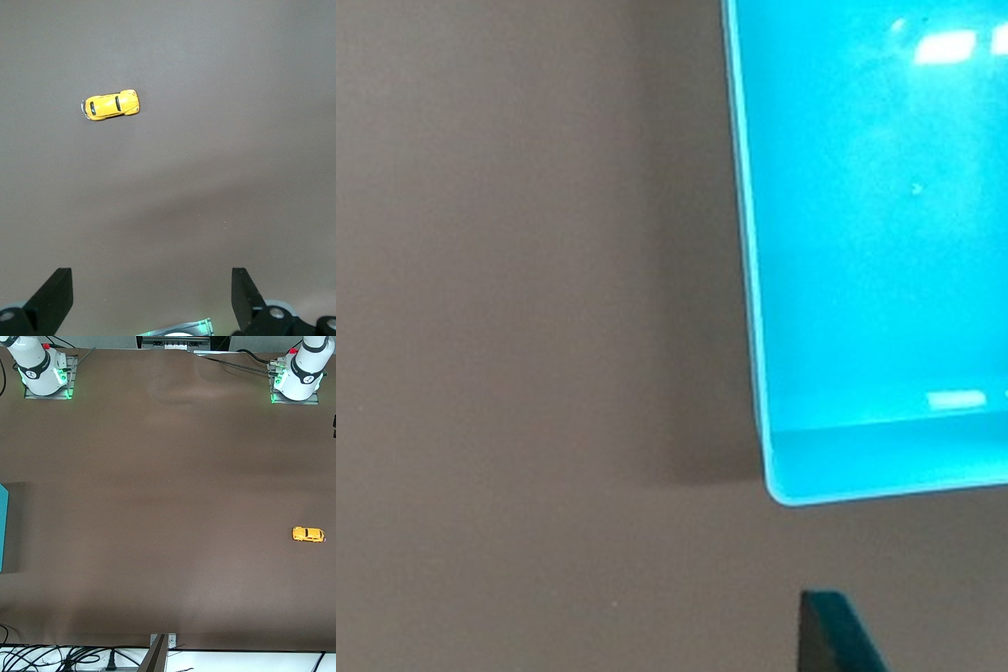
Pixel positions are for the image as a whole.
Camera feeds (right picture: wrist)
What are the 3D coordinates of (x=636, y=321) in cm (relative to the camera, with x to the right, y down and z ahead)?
(-2.4, -1.0, 57.5)

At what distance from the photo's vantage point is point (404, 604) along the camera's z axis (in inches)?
23.68

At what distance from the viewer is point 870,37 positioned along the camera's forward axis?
1.810 ft

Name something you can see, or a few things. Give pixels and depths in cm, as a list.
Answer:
- bin [965,173]: 57.0 cm

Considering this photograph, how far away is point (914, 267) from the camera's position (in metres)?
0.579

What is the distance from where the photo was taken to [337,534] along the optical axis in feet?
1.935

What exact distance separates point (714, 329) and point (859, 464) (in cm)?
12.4

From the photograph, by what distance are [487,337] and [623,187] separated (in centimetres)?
13.2

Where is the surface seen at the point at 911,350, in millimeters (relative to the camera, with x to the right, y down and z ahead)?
(156, 9, 589)

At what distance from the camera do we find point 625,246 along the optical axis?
1.858 ft

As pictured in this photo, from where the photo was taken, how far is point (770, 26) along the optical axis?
0.547m

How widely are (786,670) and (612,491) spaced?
176mm

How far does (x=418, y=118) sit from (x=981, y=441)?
403 mm

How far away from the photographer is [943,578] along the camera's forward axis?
2.028ft

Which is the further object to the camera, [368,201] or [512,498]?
[512,498]

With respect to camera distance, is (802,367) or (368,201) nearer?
(368,201)

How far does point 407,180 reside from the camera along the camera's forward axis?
0.551 meters
